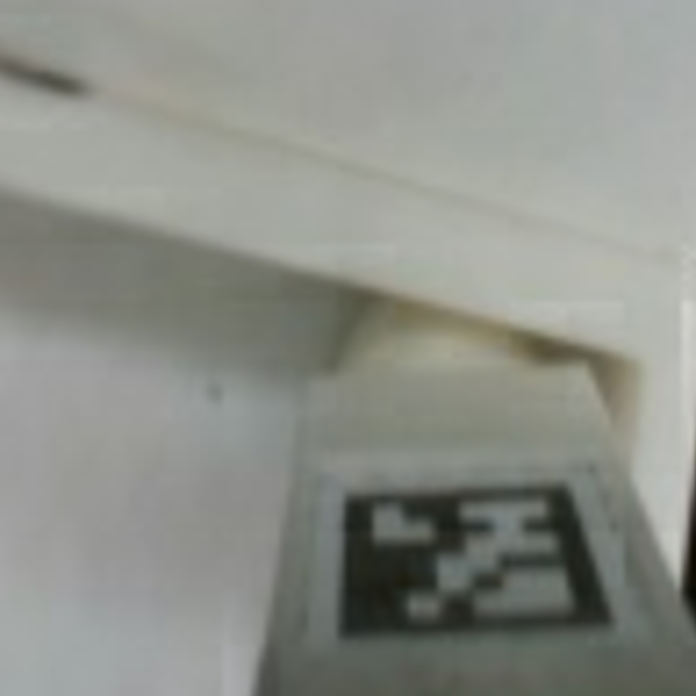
Question: What depth does the camera see the point at (656, 39) at (inches)?
Answer: 4.5 inches

Question: Camera distance of the point at (591, 161) (inches)?
Answer: 4.6 inches

Question: Between the point at (211, 584) and the point at (60, 348), how far is it (inches)?
Answer: 1.0 inches

Question: does the camera sit more than 2.9 inches from the point at (283, 247)
Return a boolean.
Answer: True

Question: What's the range from the camera to the point at (139, 570) (inches)?
Answer: 6.1 inches

Question: Pick the nearer of the point at (182, 197) and the point at (211, 584).
Answer: The point at (182, 197)

Question: what depth is the point at (60, 348) at
In inches, please.
Answer: 6.0 inches

